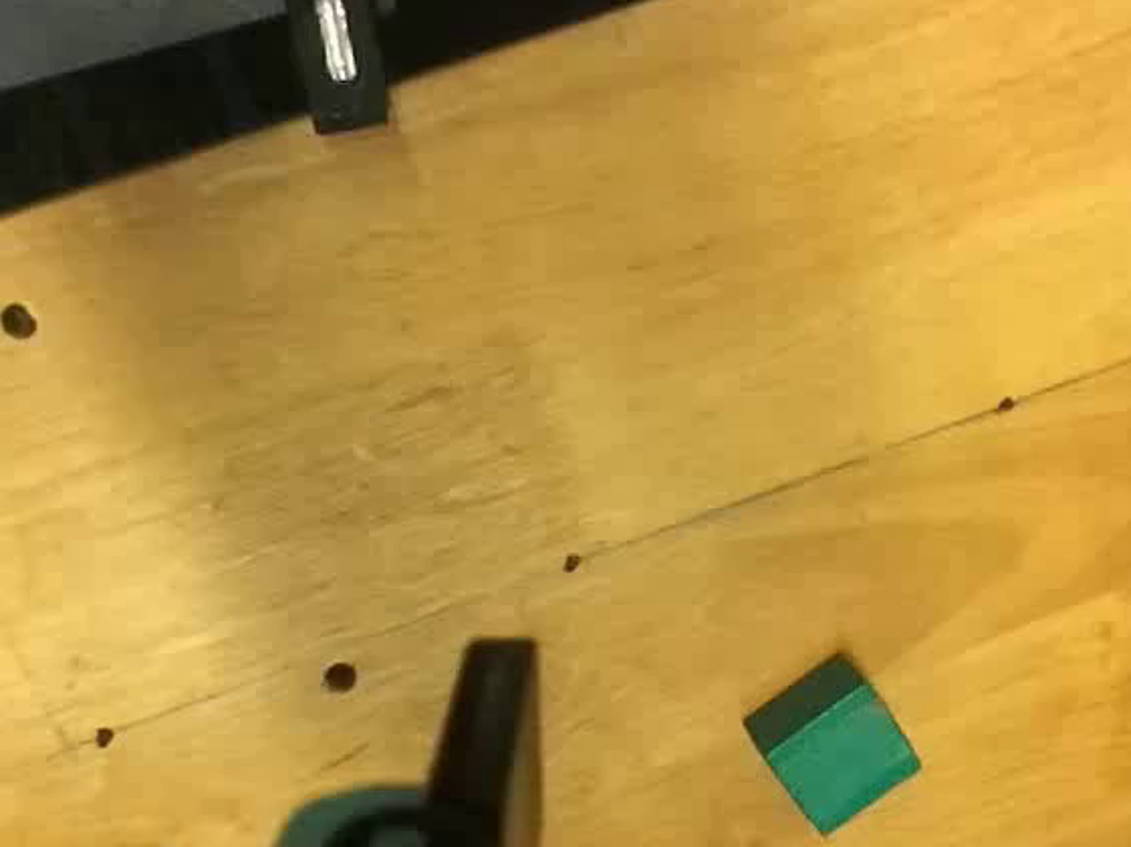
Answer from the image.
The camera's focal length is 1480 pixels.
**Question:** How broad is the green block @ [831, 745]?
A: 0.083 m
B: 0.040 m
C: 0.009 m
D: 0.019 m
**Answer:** B

